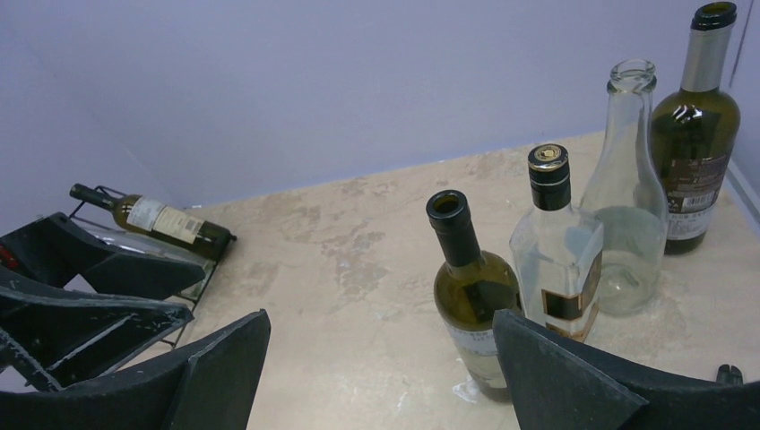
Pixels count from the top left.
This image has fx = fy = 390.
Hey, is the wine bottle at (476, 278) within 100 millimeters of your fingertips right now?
No
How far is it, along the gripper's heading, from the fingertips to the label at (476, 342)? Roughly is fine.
4 inches
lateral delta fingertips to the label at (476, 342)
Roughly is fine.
Right: 3 inches
